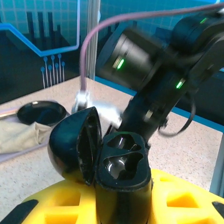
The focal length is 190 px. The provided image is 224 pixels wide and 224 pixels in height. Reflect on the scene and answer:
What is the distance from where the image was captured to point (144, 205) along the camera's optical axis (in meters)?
0.060

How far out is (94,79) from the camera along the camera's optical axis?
1.008 metres

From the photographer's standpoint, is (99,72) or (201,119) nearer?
(99,72)

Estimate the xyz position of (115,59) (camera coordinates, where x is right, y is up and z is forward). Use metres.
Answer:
(0.004, 0.058, 0.208)

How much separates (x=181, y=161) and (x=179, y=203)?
20.05 inches

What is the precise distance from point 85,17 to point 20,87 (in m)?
0.424

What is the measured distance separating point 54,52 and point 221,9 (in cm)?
68.6

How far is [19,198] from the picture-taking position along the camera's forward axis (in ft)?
1.302

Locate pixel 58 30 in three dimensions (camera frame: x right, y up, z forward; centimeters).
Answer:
(-21.4, 32.9, 76.4)

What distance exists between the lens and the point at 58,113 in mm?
643

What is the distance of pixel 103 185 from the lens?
5.9cm

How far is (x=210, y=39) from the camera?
198mm

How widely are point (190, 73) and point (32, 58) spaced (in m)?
0.657

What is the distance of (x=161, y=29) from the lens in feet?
2.384

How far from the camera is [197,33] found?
19.9 cm

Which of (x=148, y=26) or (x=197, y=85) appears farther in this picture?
(x=148, y=26)

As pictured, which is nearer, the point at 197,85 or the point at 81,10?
the point at 197,85

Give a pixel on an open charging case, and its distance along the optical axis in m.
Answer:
[121,165], 0.072 m
